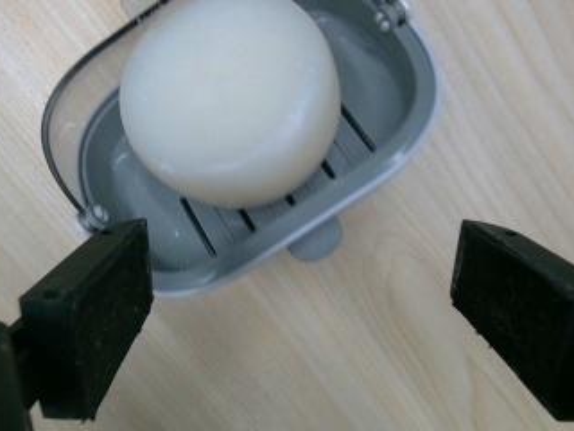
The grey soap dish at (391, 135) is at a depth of 16.9 centimetres.
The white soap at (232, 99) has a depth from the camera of 12.6 centimetres.
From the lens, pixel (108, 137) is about 16.9 centimetres away.
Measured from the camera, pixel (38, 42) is 16.2 centimetres away.
